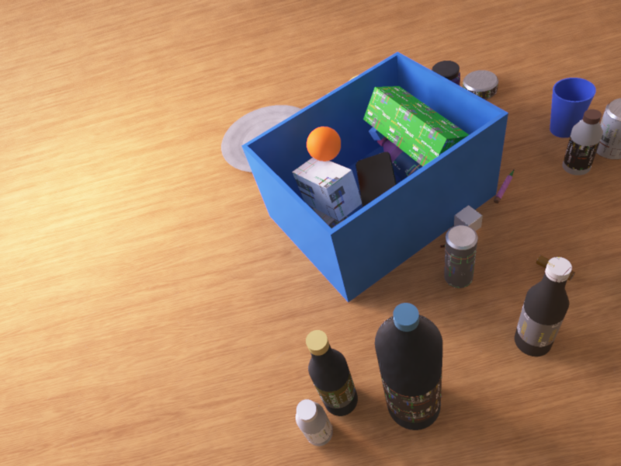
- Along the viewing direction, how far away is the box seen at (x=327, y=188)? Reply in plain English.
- About 92.1 centimeters.
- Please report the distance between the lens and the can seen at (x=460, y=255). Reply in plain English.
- Maybe 85.6 centimeters.
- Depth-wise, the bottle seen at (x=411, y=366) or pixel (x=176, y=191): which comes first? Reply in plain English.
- The bottle seen at (x=411, y=366), it seems.
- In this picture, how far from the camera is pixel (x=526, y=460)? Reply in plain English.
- 74.8 centimeters or so.
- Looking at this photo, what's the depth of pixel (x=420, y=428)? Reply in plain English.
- Maybe 79.7 centimeters.
